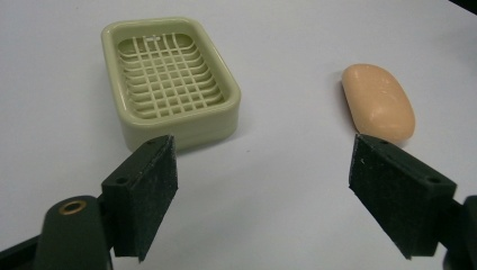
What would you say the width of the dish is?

8.0 centimeters

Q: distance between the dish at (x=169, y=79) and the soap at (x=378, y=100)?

17.4 centimeters

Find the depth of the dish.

19.3 centimeters

